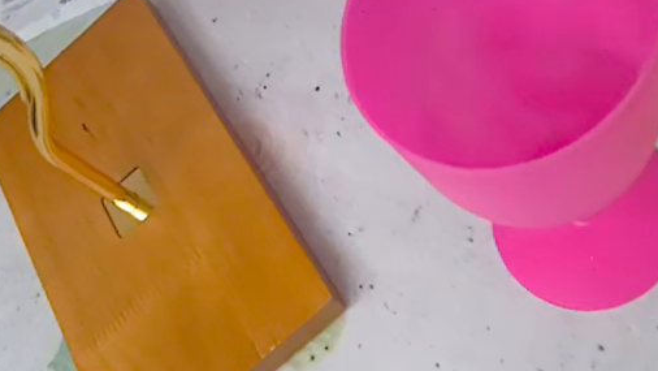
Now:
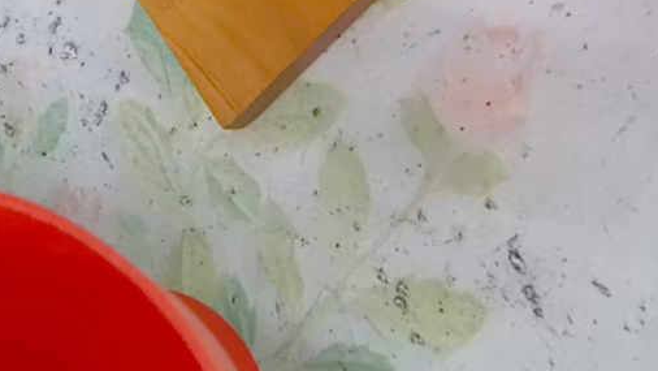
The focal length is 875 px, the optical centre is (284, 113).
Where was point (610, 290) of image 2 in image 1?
out of view
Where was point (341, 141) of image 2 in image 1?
out of view
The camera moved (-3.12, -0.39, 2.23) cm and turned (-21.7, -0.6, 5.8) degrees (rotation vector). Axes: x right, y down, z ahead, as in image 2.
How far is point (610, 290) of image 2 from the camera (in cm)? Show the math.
In image 1: out of view, so can't triangulate
Estimated depth ≈ 33.9 cm
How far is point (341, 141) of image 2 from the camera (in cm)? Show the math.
In image 1: out of view, so can't triangulate
Estimated depth ≈ 38.9 cm
